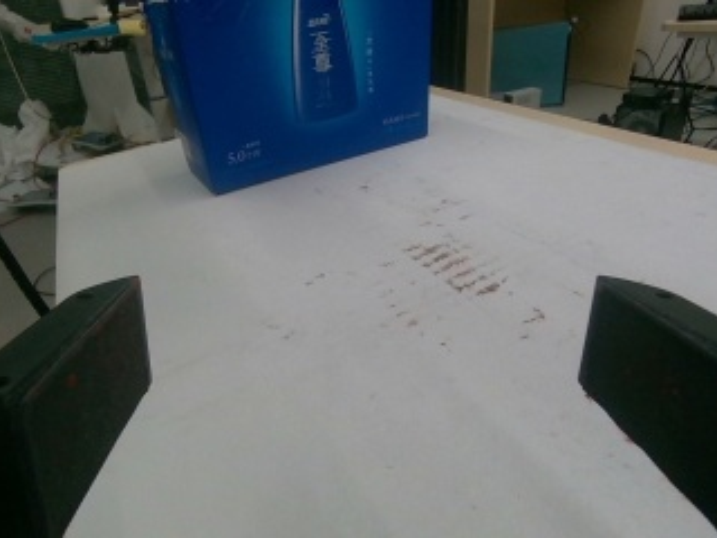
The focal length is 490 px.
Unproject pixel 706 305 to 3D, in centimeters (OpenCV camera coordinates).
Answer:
(17.8, 1.9, 26.3)

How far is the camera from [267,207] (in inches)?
16.35

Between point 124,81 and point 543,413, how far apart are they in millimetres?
2610

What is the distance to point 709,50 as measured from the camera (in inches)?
95.57

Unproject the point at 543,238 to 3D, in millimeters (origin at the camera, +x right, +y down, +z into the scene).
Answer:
(122, -20, 333)

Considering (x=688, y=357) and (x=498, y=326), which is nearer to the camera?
(x=688, y=357)

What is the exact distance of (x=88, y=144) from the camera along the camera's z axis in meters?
2.498

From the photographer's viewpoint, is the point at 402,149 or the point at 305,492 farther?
the point at 402,149

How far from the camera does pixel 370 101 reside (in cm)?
48.1

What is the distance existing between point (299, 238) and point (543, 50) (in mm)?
2284

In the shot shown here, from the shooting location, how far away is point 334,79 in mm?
452

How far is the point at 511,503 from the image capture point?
178 mm

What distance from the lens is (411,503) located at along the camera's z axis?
0.181m

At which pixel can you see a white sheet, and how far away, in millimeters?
(563,178), 414 millimeters

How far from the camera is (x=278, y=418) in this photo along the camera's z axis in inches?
8.64

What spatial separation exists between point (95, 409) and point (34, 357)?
0.013 m

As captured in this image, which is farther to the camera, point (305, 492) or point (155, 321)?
point (155, 321)

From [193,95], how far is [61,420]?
38.9 cm
